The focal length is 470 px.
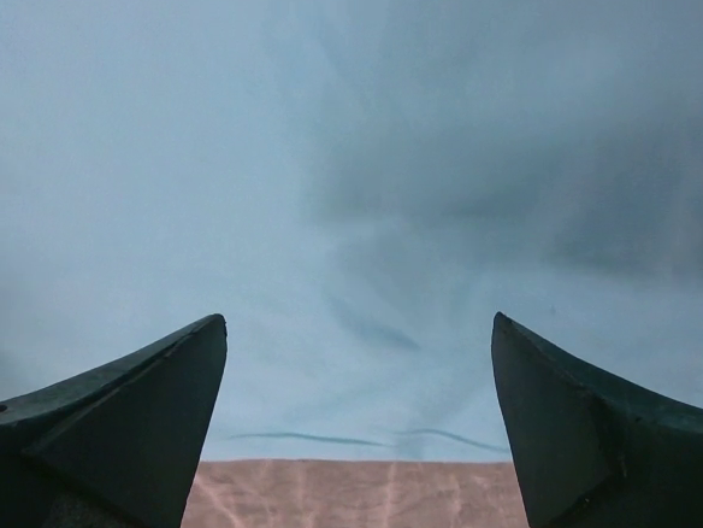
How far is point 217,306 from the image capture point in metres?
0.224

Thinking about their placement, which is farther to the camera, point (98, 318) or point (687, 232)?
point (98, 318)

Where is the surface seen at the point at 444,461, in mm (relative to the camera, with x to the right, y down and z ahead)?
(46, 97, 230)

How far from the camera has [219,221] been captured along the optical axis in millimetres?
203

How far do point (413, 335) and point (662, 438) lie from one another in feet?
0.475

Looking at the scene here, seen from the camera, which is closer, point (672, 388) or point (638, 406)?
point (638, 406)

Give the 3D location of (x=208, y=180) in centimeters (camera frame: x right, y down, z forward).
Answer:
(-5.8, -3.4, 19.5)

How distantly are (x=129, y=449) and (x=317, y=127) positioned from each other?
0.397 feet

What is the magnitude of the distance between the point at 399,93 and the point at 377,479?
0.193 meters

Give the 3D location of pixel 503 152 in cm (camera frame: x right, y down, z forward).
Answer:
(5.2, -3.8, 15.9)

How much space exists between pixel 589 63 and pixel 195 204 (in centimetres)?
15.5

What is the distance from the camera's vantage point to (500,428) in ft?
0.696

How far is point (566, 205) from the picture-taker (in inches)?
6.33

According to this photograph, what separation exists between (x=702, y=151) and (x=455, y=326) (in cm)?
10.4

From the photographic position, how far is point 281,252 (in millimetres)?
201

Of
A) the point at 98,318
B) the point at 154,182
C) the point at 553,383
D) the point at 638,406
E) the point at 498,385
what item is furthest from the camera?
the point at 98,318

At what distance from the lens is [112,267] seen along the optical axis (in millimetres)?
231

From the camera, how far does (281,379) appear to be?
9.23 inches

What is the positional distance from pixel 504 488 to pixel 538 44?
19.8cm

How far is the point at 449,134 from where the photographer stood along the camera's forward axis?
6.35 inches

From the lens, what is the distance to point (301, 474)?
10.37 inches

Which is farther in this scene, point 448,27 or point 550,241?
point 550,241

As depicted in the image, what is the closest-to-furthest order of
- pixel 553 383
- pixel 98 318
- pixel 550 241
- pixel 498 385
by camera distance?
pixel 553 383 → pixel 498 385 → pixel 550 241 → pixel 98 318
